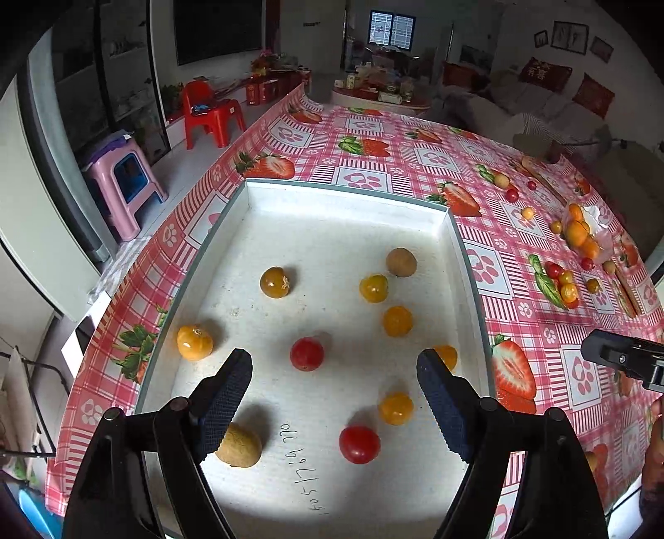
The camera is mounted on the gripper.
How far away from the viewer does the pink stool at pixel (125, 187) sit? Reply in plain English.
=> In camera coordinates, the pink stool at pixel (125, 187) has a depth of 88.2 centimetres.
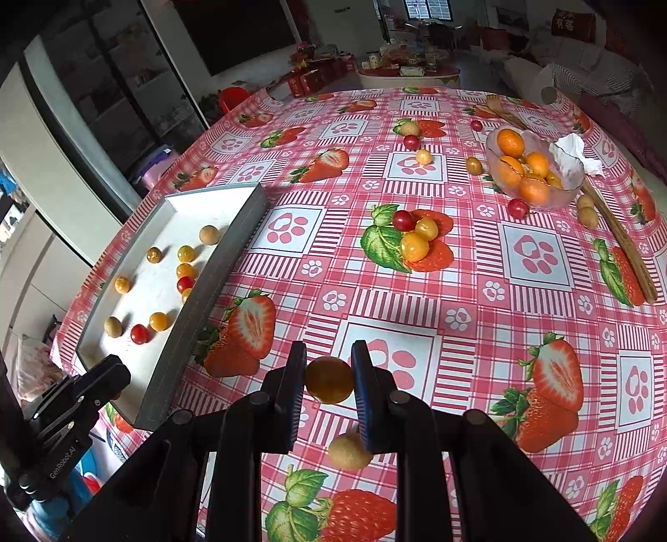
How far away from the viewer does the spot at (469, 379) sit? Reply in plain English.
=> In camera coordinates, the spot at (469, 379) has a depth of 14.4 centimetres.
